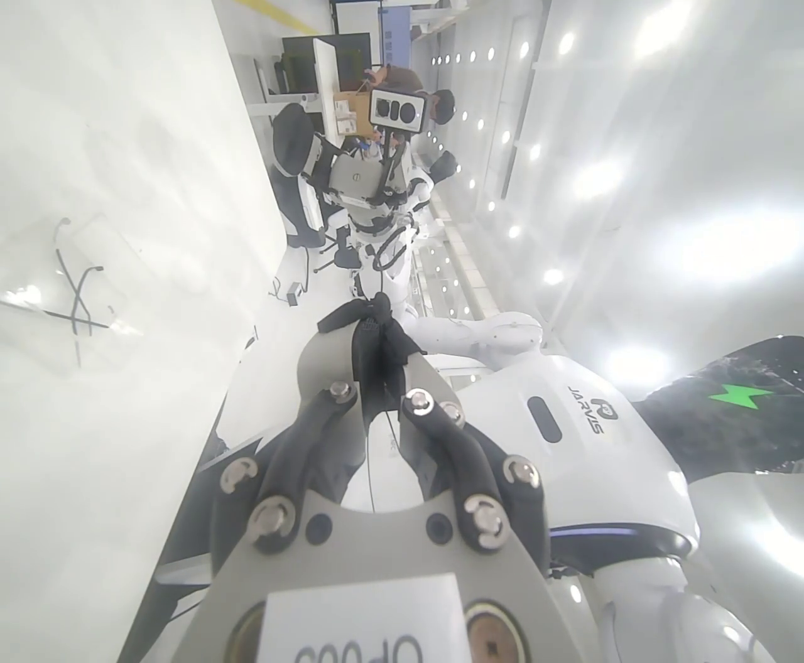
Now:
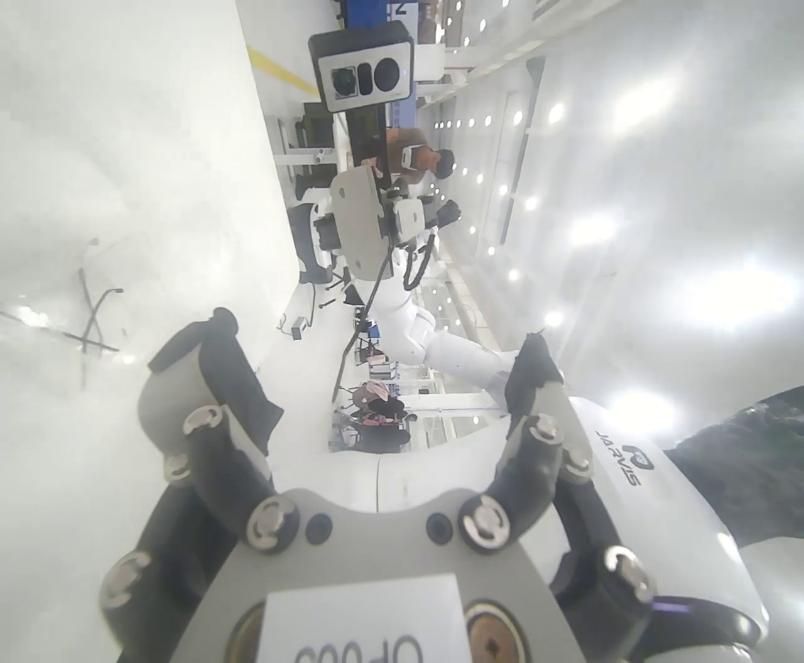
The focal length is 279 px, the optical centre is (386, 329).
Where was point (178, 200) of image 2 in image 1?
[148, 169]
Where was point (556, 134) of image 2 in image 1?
[564, 69]
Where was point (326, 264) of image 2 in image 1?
[318, 225]
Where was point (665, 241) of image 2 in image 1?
[672, 191]
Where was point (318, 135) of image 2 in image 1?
[300, 78]
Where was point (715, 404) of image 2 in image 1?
[703, 356]
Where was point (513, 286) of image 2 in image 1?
[513, 244]
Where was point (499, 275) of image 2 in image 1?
[499, 233]
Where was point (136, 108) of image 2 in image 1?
[87, 67]
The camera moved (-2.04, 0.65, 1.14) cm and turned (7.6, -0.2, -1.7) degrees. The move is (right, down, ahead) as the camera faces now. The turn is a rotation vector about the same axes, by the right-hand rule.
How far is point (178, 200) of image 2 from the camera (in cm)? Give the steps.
Match in image 1: (148, 169)
Lens distortion: small
With the camera's turn undone = (148, 169) rotated by (-7.6, 0.2, 1.7) degrees = (169, 209)
Shift in x = 169 - 178 = -9 px, too small to triangulate
Depth by eye ~ 33.3 cm
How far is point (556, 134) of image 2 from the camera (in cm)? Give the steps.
Match in image 1: (564, 69)
Lens distortion: small
With the camera's turn undone = (564, 69) rotated by (-7.6, 0.2, 1.7) degrees = (554, 135)
Shift in x = 554 - 556 = -2 px, too small to triangulate
Depth by eye ~ 443.5 cm
